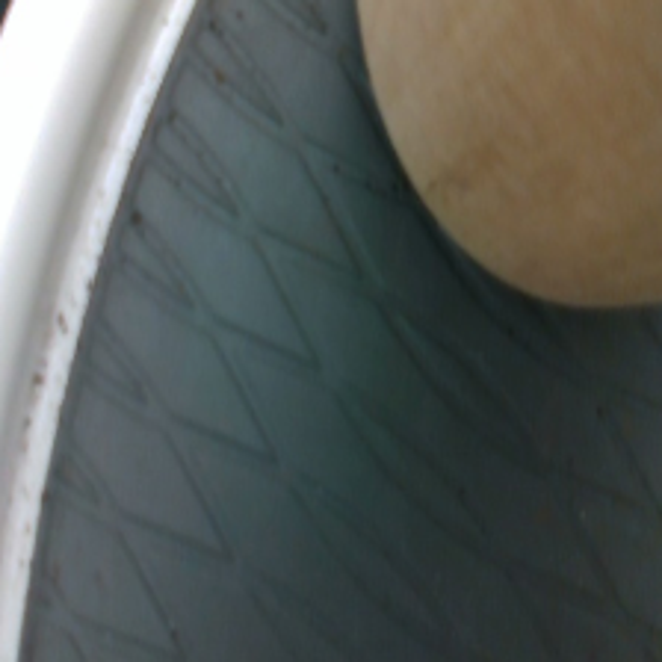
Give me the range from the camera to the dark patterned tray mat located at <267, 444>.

Around 9.8 centimetres.

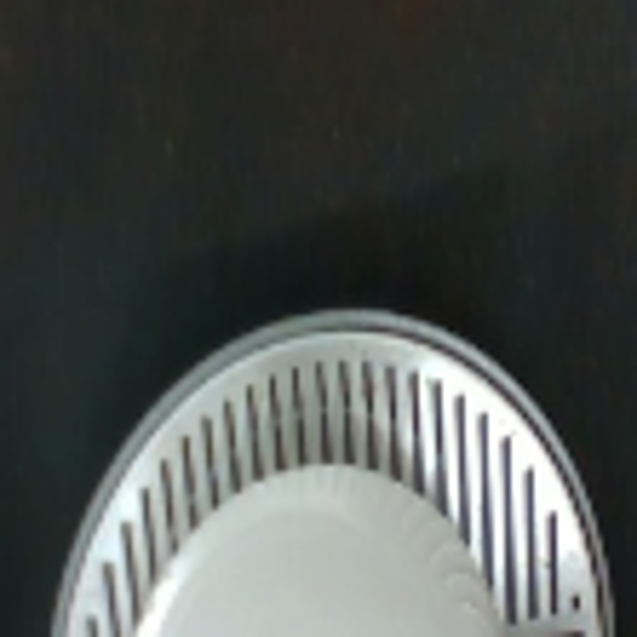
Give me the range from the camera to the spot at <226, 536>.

Around 33.5 centimetres.

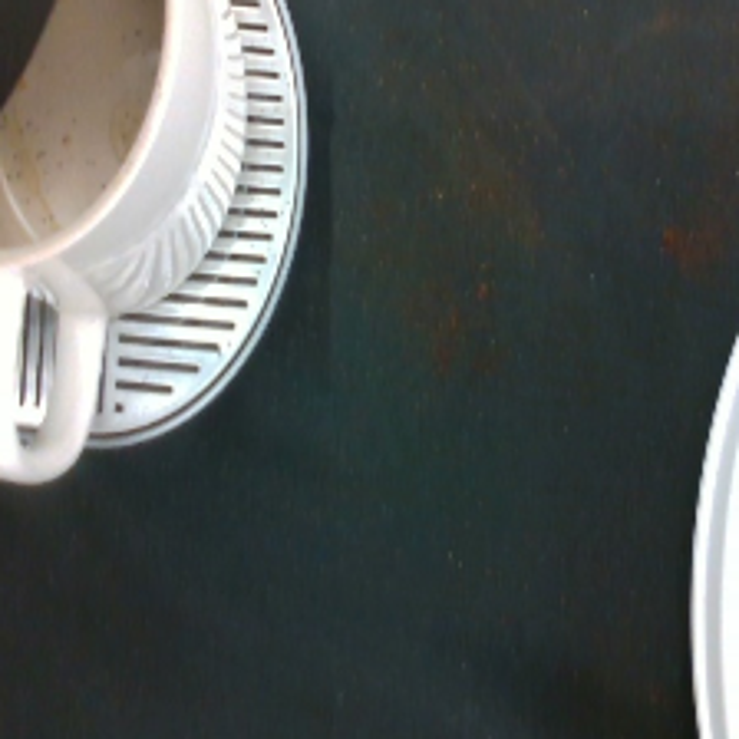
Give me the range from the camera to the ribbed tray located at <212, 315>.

Around 29.9 centimetres.

